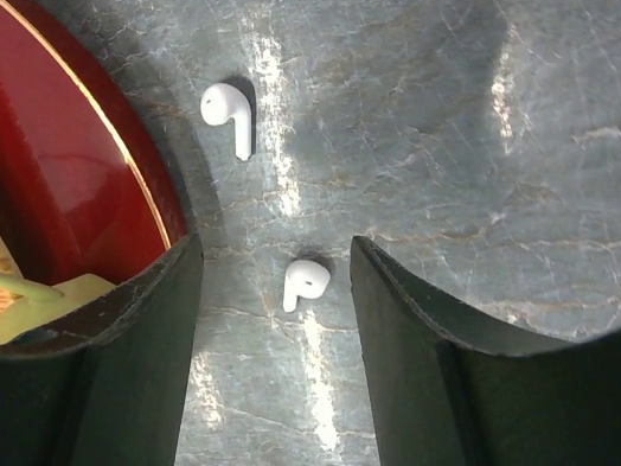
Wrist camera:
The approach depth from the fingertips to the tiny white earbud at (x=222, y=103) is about 5.2 cm.
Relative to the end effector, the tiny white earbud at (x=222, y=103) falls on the left.
